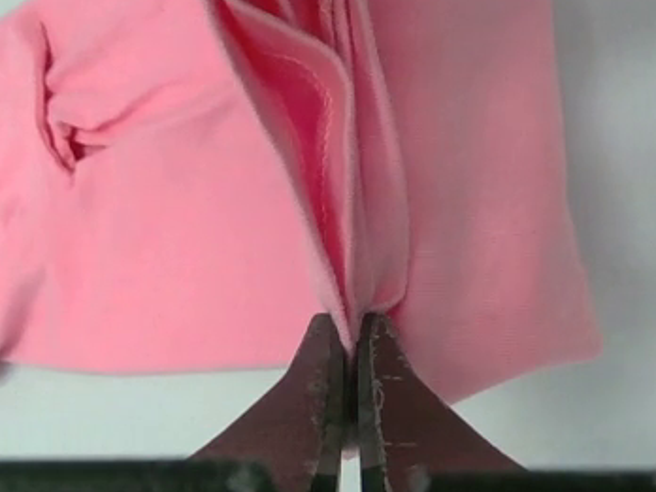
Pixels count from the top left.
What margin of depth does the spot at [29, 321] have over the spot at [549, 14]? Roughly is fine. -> The spot at [29, 321] sits 247 millimeters further back.
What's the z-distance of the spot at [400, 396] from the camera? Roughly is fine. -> Its depth is about 100 millimeters.
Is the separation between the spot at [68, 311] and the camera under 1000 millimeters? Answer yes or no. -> yes
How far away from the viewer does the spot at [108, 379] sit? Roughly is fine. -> Maybe 417 millimeters.
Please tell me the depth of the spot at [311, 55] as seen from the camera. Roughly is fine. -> Close to 147 millimeters.
